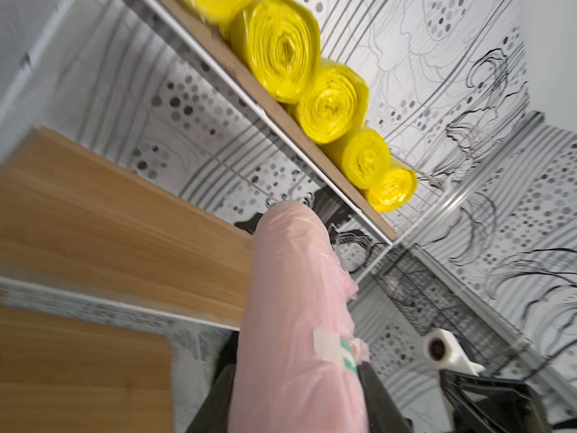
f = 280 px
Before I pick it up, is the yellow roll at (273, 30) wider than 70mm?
No

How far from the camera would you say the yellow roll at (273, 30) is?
Approx. 0.15m

